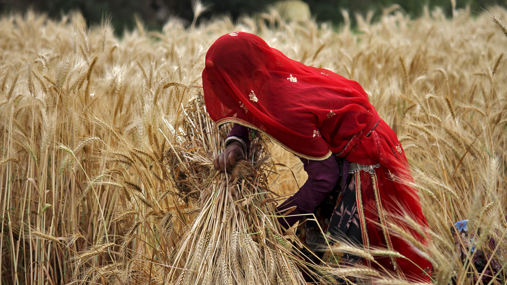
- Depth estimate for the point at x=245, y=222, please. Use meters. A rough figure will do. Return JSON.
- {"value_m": 1.7}
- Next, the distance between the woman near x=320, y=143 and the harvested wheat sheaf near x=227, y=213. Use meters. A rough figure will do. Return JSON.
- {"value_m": 0.4}
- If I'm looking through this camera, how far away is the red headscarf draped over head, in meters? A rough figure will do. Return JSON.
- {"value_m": 1.7}
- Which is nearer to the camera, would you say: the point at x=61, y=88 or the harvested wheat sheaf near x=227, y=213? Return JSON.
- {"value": "harvested wheat sheaf near x=227, y=213"}
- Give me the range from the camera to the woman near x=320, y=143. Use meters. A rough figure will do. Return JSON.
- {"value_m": 1.6}
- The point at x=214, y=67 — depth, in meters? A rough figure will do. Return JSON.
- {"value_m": 1.7}
